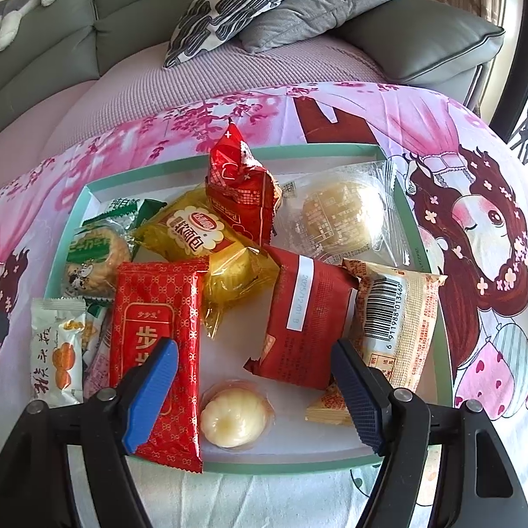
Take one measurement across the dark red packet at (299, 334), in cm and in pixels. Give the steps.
Actual size ≈ 6.7 cm
Edges: (291, 383), (312, 260)
Size in pixels = √((312 − 291)² + (383 − 260)²) = 125 px
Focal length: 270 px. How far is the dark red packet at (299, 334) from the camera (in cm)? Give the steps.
Depth = focal length × actual size ÷ size in pixels = 270 × 6.7 ÷ 125 = 14.5 cm
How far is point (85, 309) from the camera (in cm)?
15.1
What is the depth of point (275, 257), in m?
0.145
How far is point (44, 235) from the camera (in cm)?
25.2
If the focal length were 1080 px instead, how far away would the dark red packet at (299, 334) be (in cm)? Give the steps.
Depth = focal length × actual size ÷ size in pixels = 1080 × 6.7 ÷ 125 = 57.9 cm
